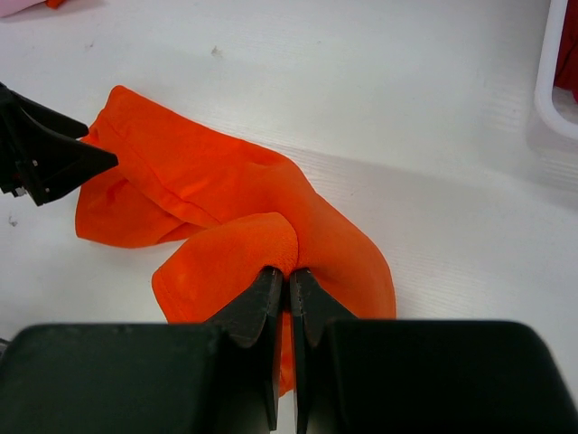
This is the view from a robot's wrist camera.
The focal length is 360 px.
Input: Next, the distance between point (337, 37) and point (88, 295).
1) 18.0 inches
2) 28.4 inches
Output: 1
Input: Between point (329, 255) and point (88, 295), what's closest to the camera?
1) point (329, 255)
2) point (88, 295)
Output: 1
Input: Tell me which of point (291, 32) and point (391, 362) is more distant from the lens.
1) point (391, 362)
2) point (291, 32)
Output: 2
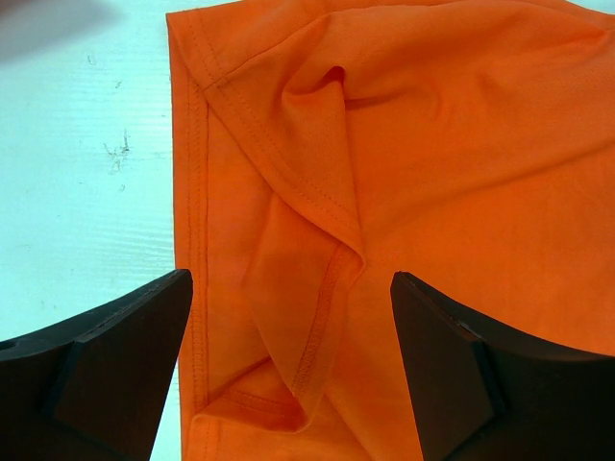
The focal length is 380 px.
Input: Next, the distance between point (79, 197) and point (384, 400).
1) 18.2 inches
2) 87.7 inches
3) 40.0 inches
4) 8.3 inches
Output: 4
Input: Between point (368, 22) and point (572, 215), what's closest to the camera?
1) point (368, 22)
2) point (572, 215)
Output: 1
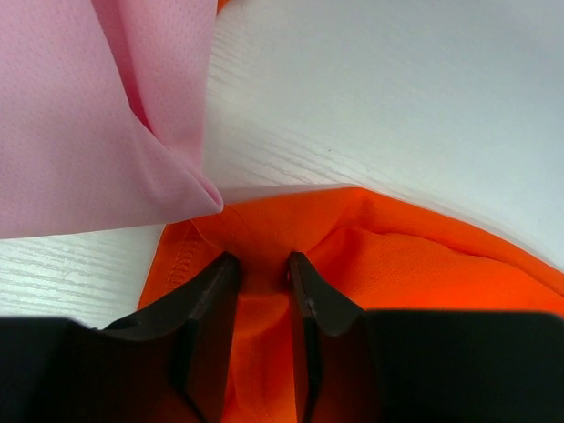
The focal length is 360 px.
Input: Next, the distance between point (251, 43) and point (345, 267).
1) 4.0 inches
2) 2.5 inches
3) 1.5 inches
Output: 1
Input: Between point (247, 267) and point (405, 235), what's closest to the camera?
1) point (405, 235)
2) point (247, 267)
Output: 2
